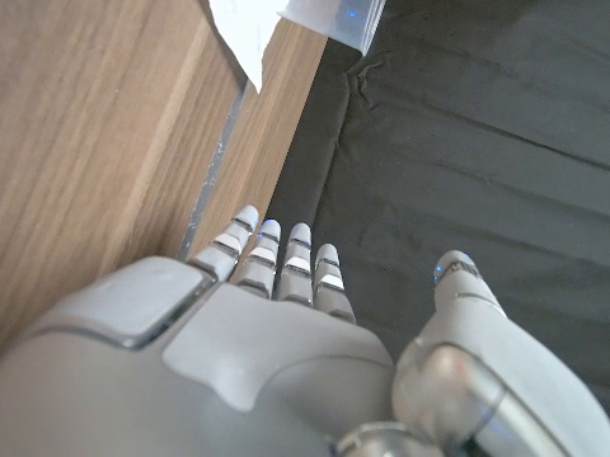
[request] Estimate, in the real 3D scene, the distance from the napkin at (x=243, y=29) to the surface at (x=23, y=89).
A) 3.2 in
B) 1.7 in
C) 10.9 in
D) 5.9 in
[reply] D
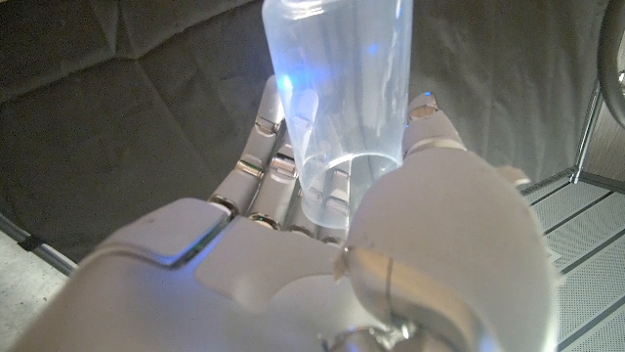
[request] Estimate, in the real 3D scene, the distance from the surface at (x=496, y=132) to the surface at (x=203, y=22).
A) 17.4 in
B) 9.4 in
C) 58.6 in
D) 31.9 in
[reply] D
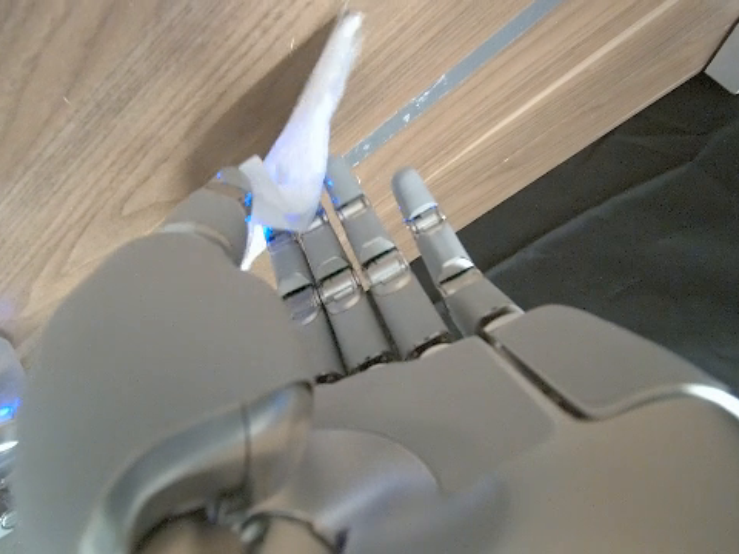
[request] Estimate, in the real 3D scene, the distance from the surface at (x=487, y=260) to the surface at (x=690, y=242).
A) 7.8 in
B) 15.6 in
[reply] A
